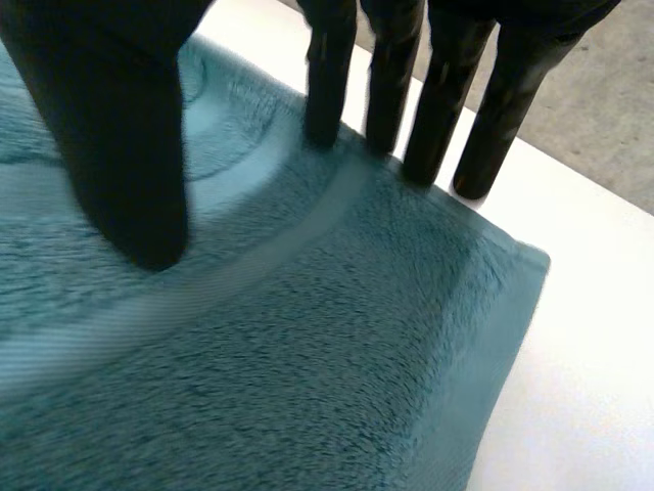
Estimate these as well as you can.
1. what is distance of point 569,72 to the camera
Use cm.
around 44.3 centimetres
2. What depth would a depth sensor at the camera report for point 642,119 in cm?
around 43.4 centimetres
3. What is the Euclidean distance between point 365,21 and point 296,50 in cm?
around 13.3 centimetres
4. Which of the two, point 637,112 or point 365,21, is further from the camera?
point 365,21
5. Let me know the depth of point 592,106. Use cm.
around 44.9 centimetres
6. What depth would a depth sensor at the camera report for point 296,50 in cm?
around 44.0 centimetres
